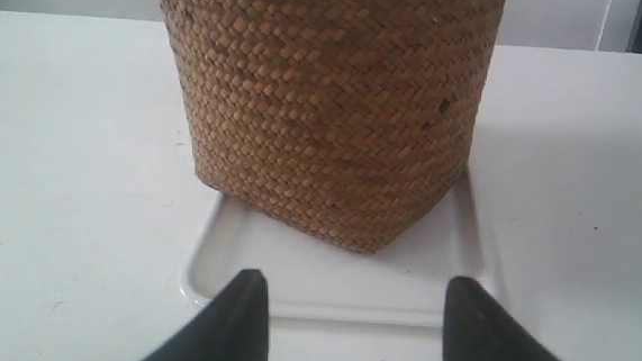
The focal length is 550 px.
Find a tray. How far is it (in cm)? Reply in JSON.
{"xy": [321, 281], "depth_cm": 33.5}
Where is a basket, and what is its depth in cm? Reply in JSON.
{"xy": [333, 42], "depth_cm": 24.7}
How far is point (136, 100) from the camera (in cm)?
50.8
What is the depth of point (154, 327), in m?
0.30
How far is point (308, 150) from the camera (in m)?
0.29
